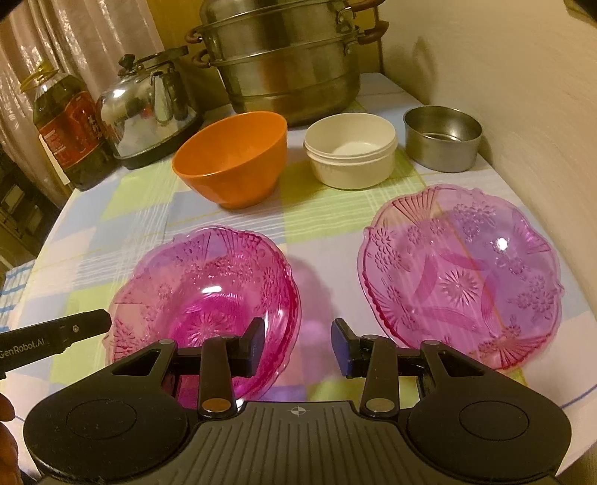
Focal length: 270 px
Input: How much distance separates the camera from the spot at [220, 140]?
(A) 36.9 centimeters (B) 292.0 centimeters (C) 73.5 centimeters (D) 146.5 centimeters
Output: A
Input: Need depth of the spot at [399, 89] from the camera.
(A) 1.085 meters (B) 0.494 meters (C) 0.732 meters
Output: B
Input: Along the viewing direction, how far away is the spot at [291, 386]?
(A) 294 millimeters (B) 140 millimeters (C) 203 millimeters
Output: C
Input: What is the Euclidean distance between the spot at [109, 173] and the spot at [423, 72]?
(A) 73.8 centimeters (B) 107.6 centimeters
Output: A
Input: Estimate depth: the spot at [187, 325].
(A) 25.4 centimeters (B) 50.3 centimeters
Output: A
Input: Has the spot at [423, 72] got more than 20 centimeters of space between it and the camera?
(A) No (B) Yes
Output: B
